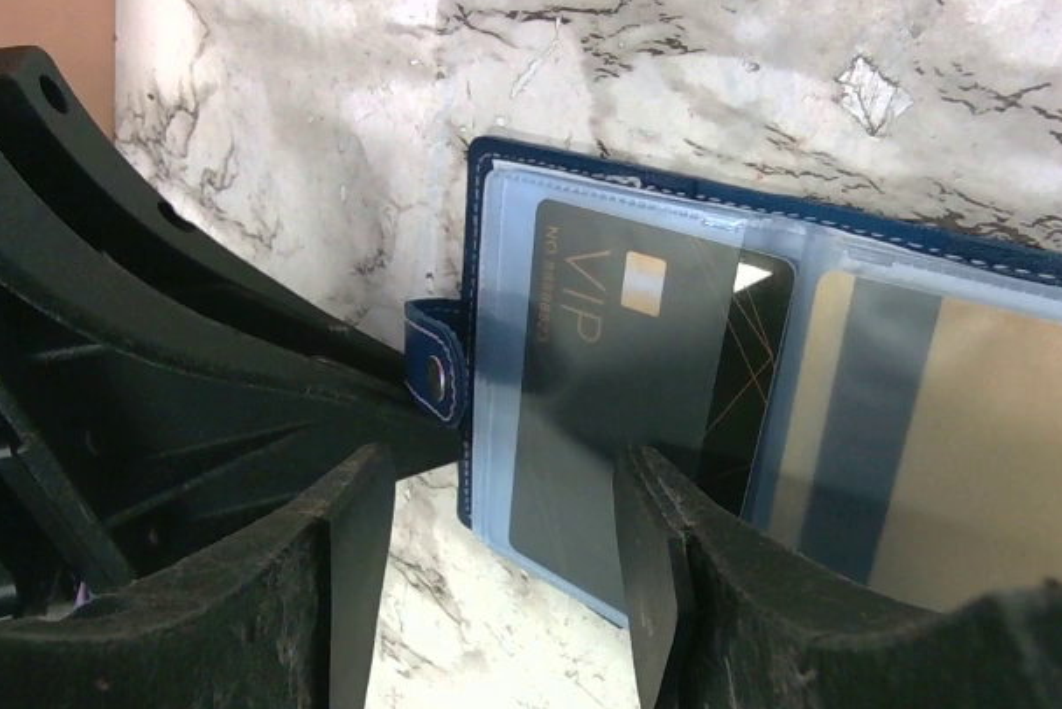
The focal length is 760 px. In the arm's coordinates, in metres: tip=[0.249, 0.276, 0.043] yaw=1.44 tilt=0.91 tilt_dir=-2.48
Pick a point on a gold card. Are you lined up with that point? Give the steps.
Gold card: at (1054, 415)
Where the gripper would land if lowered straight down: (574, 429)
Offset right in the image ≈ 0.085 m
Offset up in the image ≈ 0.022 m
Image right, in the arm's axes = (cos(yaw), sin(yaw)) = (cos(1.44), sin(1.44)) = (0.130, 0.991)
Image up, in the arm's axes = (-sin(yaw), cos(yaw)) = (-0.991, 0.130)
Move = offset right * image right + offset up * image up = 0.085 * (0.130, 0.991) + 0.022 * (-0.991, 0.130) = (-0.011, 0.087) m
Target = tip + move = (0.249, 0.276) + (-0.011, 0.087) = (0.238, 0.363) m
Length of the move = sqrt((-0.011)^2 + 0.087^2) = 0.088 m
Lined up (within 0.02 m)? 0.088 >= 0.02, so no
